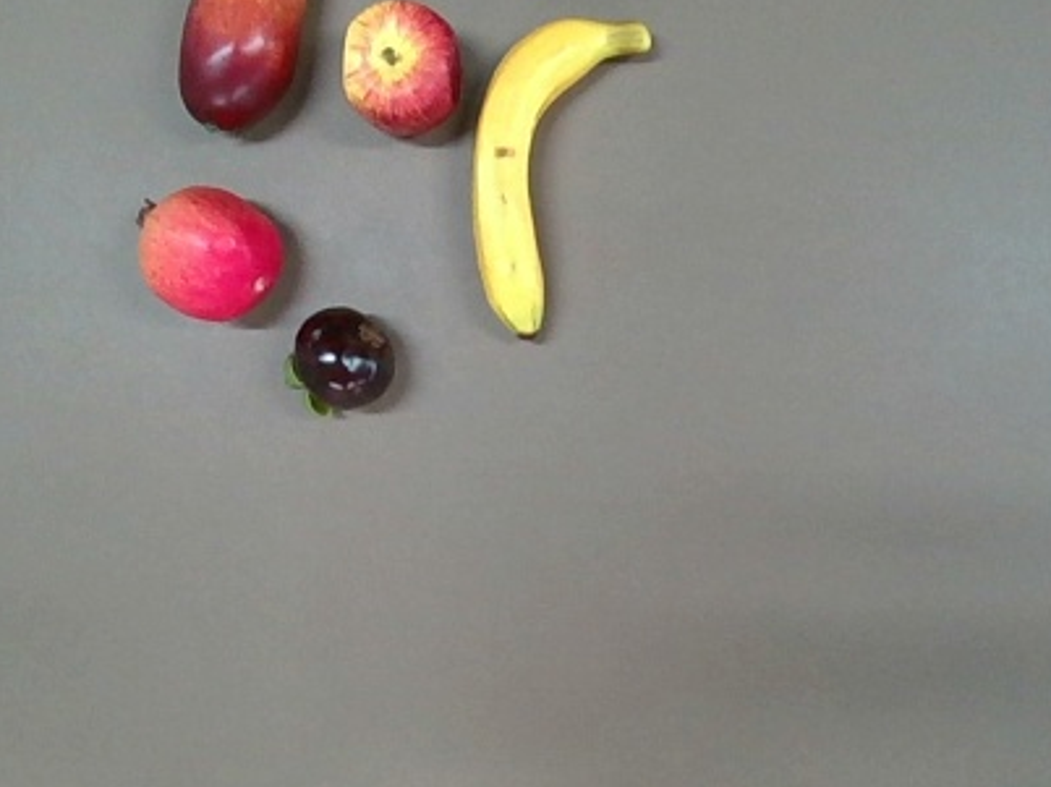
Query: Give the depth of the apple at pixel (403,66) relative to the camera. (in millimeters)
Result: 557
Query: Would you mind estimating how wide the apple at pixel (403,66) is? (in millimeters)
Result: 64
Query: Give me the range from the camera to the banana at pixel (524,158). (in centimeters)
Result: 58.8
